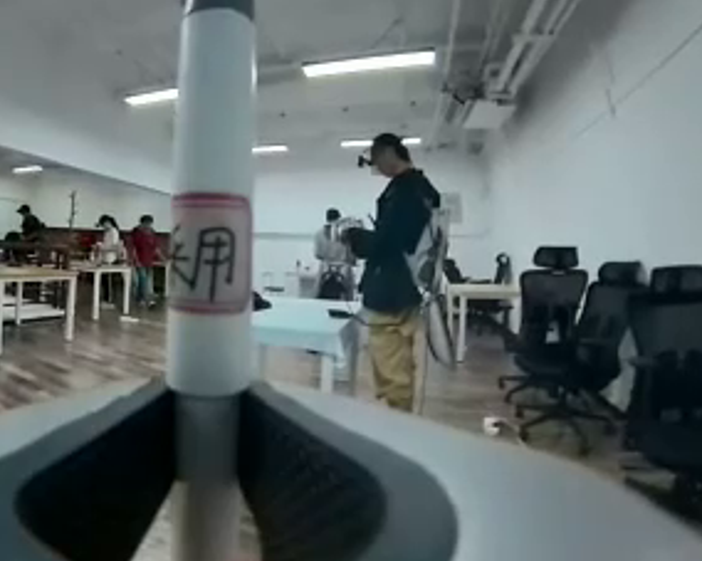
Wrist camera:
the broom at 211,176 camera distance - 0.09 metres.
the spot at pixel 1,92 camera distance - 2.45 metres.
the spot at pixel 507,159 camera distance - 5.32 metres.
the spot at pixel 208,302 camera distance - 0.09 metres.
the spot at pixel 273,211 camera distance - 6.43 metres.
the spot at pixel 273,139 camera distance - 6.11 metres.
